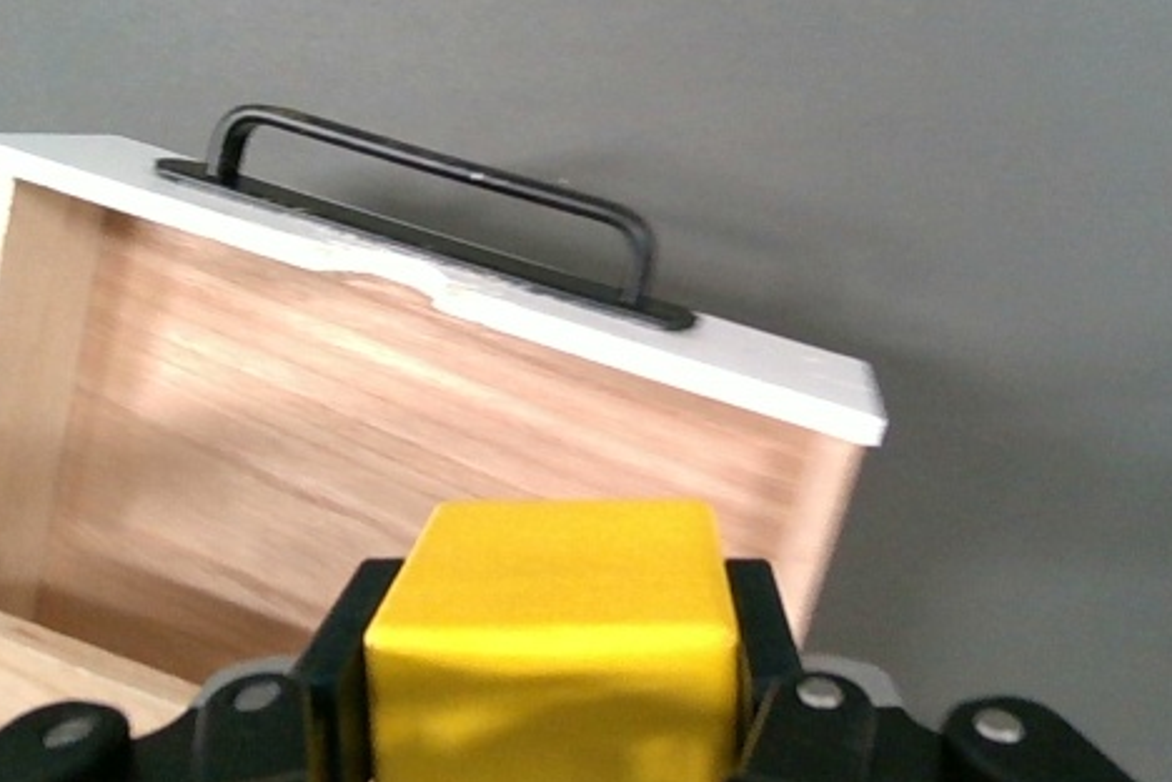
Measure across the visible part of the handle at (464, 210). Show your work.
Actual size ≈ 16.1 cm
Edge pixels: (214, 134), (652, 267)
Size in pixels = √((652 - 214)² + (267 - 134)²) = 458 px
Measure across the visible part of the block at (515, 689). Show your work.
Actual size ≈ 4.7 cm
Edge pixels: (369, 689), (737, 689)
Size in pixels = 737 - 369 = 368 px
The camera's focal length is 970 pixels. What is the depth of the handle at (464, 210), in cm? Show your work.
Distance = focal length × actual size / size in pixels = 970 × 16.1 / 458 = 34.1 cm
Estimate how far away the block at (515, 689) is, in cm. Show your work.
Distance = focal length × actual size / size in pixels = 970 × 4.7 / 368 = 12.4 cm
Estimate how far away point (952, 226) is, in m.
0.44
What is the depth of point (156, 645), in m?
0.41
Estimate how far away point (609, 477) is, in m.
0.37
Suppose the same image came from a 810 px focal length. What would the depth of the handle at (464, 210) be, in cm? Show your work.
Distance = focal length × actual size / size in pixels = 810 × 16.1 / 458 = 28.5 cm
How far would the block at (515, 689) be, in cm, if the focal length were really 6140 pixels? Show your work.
Distance = focal length × actual size / size in pixels = 6140 × 4.7 / 368 = 78.4 cm
